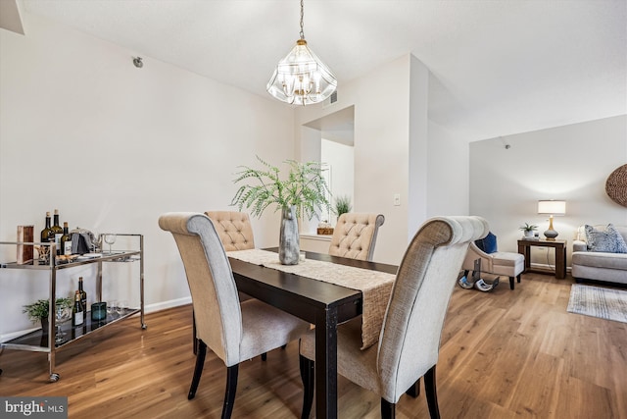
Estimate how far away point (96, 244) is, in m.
2.311
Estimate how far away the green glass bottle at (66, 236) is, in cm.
203.5
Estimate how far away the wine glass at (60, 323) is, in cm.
202.1
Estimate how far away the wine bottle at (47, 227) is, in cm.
207.4
